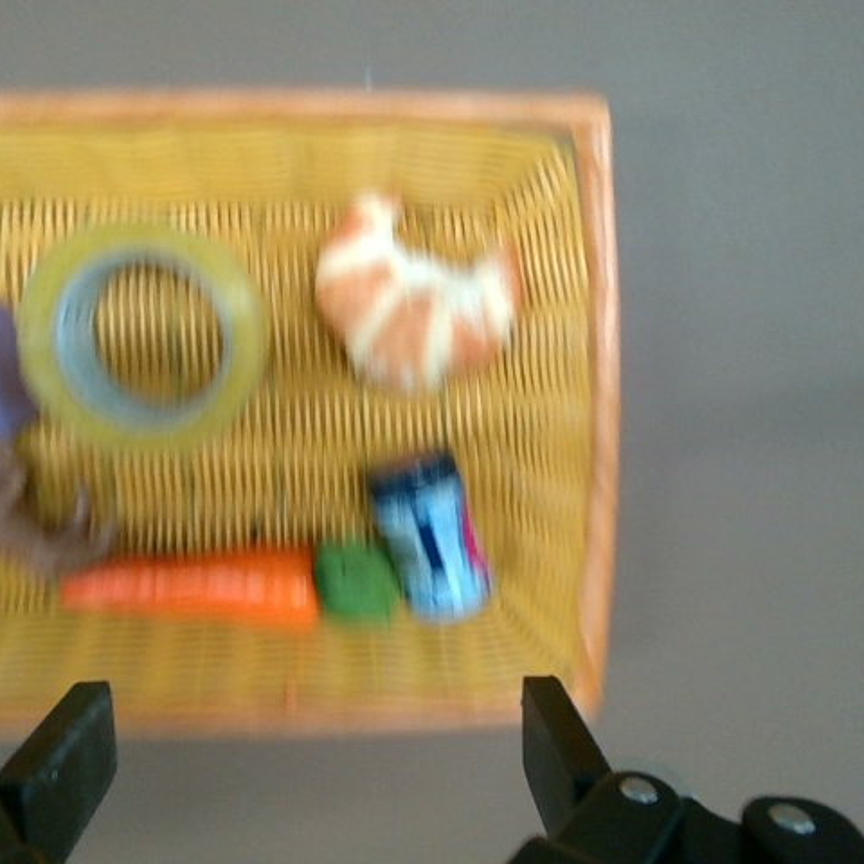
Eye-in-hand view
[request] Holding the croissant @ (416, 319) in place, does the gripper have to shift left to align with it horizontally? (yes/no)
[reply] No
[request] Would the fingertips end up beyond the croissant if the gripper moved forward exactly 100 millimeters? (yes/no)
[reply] No
